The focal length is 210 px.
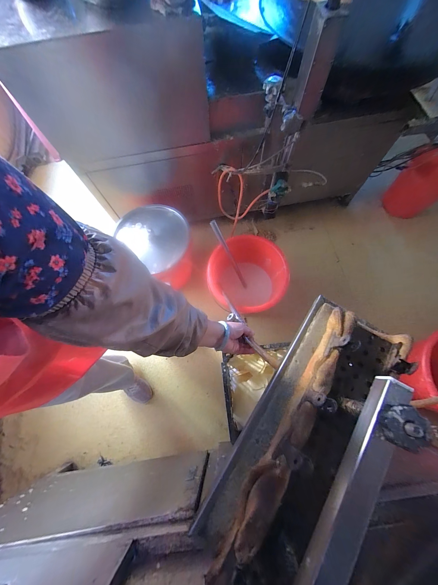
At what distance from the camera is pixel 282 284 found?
33.45 inches

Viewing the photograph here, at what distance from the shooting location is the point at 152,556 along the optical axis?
0.425m

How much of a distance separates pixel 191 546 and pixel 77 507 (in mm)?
362

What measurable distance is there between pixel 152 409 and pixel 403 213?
5.433 ft

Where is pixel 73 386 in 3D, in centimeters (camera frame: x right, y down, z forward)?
(-43.1, 28.0, 63.2)

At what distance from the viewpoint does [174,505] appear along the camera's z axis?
0.502 metres

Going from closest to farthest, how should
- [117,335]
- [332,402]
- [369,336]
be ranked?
[117,335]
[332,402]
[369,336]

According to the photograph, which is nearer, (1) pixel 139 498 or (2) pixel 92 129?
(1) pixel 139 498

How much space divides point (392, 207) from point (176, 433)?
5.318 feet

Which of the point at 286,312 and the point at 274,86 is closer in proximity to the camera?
the point at 274,86

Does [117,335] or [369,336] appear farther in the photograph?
[369,336]

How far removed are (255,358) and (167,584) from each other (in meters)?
0.635

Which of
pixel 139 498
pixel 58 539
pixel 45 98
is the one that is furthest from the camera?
pixel 45 98

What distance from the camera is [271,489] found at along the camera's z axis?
261 mm

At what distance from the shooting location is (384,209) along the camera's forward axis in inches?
47.91

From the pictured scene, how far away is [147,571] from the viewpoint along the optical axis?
39.9 cm

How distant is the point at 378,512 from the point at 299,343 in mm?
441

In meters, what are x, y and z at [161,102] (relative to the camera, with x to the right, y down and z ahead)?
(-0.174, -0.570, 0.642)

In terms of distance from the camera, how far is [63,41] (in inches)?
20.02

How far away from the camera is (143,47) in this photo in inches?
20.23

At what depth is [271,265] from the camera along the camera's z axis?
3.440 feet

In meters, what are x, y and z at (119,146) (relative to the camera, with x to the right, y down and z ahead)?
(-0.354, -0.519, 0.759)

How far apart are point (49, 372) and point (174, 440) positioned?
666 millimetres
